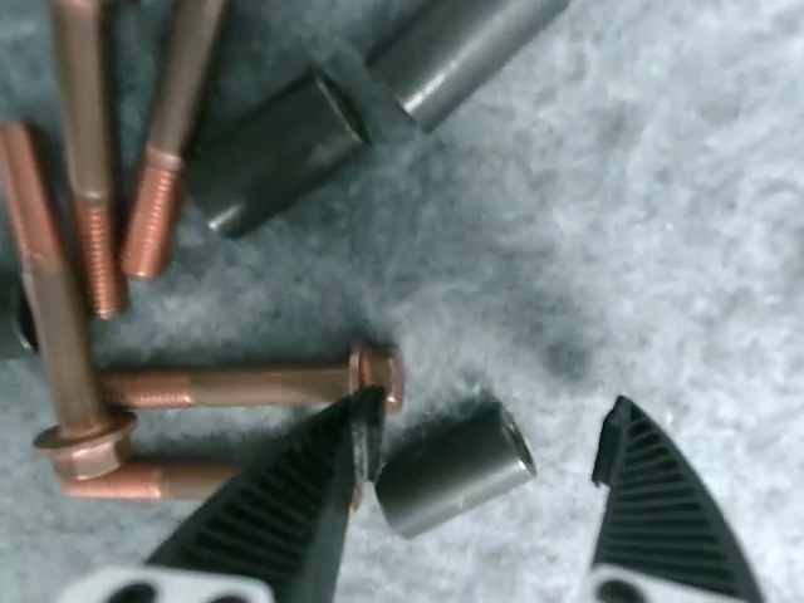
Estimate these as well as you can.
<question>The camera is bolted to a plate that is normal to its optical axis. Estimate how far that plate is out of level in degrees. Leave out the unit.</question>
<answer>22</answer>
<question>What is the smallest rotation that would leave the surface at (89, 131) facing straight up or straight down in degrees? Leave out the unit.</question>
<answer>21</answer>
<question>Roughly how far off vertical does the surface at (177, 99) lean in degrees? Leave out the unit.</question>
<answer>81</answer>
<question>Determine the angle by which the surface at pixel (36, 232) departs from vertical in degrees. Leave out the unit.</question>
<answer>72</answer>
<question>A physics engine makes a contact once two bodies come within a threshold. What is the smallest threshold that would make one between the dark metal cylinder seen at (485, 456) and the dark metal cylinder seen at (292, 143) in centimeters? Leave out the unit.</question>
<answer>6.0</answer>
